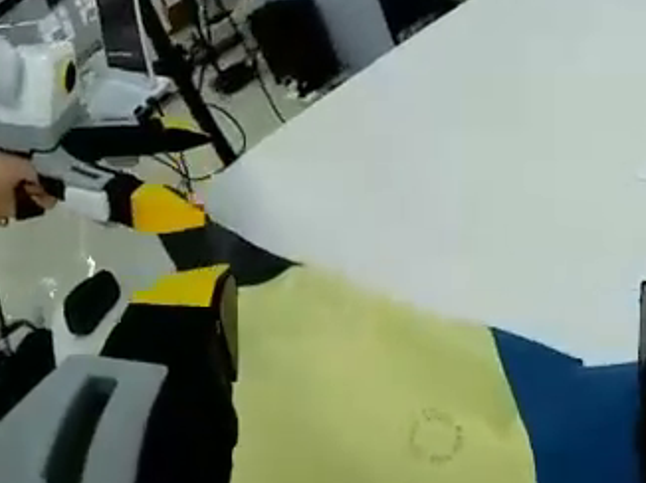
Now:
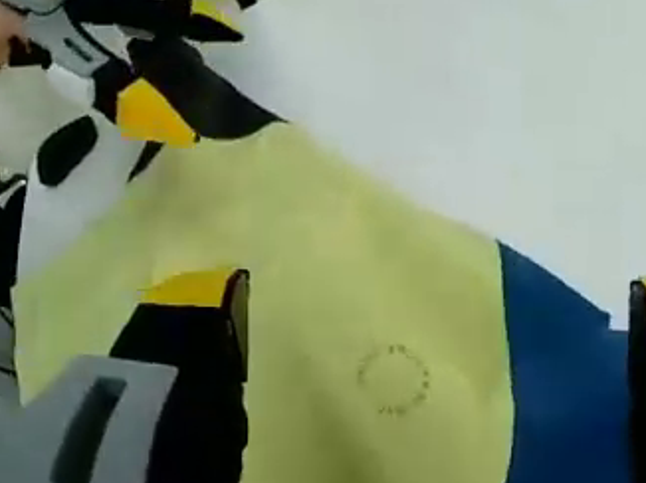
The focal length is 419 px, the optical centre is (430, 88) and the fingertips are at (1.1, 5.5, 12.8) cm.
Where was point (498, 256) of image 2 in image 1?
[492, 339]
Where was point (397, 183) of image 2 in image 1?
[397, 294]
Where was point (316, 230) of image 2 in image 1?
[340, 346]
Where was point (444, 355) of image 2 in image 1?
[467, 411]
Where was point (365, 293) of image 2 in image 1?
[396, 383]
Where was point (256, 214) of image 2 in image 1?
[288, 341]
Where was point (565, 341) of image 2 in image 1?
[560, 388]
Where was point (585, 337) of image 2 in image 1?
[574, 381]
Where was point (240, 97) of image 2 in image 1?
[254, 248]
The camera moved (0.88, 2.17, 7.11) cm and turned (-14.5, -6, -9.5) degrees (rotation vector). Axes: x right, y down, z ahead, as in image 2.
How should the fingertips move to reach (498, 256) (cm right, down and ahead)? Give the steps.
In image 1: (492, 339)
Lens distortion: too large to triangulate
Depth by eye ≈ 19.1 cm
Right of the camera ≈ 3.3 cm
Down from the camera ≈ 8.2 cm
Offset = (right, down, depth) − fingertips = (3.3, 8.2, 19.1) − (1.1, 5.5, 12.8) = (2.2, 2.7, 6.3) cm
Between the fingers? no
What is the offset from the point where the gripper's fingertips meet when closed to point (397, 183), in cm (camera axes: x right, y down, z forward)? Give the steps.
In image 1: (397, 294)
Lens distortion: too large to triangulate
Depth by eye ≈ 24.4 cm
Right of the camera = (x − centre x) × depth ÷ focal length = (397 − 430) × 24.4 ÷ 419 = -1.9 cm
Down from the camera = (y − centre y) × depth ÷ focal length = (183 − 88) × 24.4 ÷ 419 = 5.5 cm
Offset = (right, down, depth) − fingertips = (-1.9, 5.5, 24.4) − (1.1, 5.5, 12.8) = (-3.0, 0.0, 11.6) cm
Between the fingers? no
